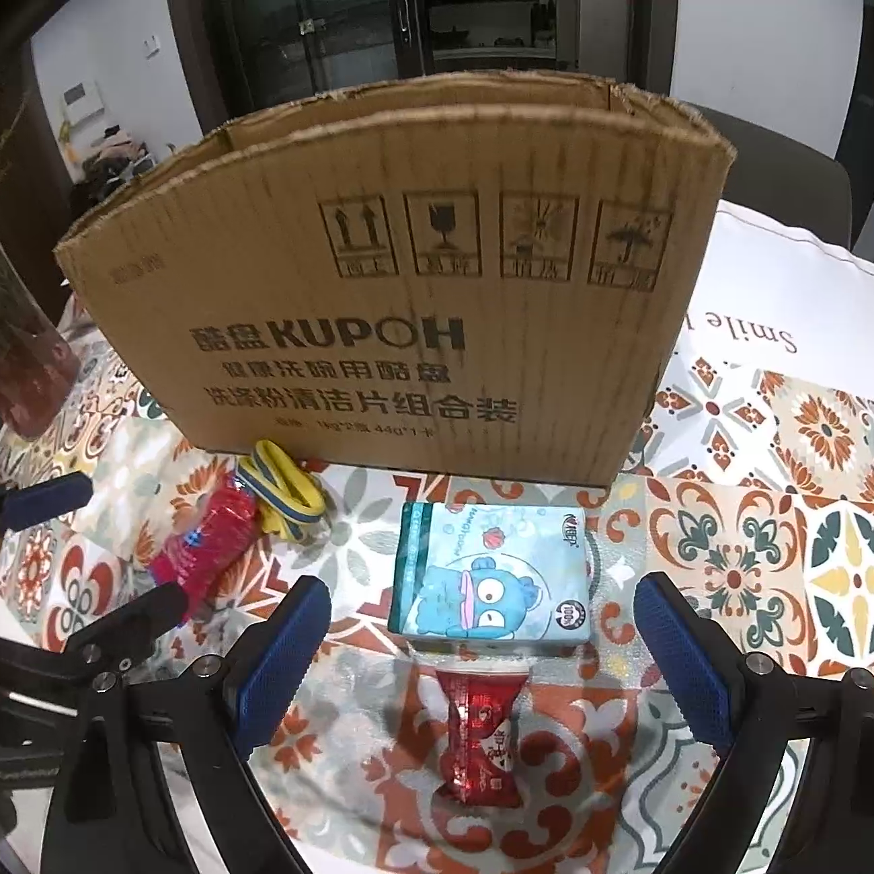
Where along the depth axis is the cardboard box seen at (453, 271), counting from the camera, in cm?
Roughly 9.4 centimetres.

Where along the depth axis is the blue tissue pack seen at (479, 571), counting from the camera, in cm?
Roughly 14.2 centimetres.

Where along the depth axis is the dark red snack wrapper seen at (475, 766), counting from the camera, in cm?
Roughly 11.5 centimetres.

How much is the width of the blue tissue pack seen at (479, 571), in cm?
Roughly 6.8 centimetres.

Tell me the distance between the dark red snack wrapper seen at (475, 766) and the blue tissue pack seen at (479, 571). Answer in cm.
Roughly 7.2 centimetres.

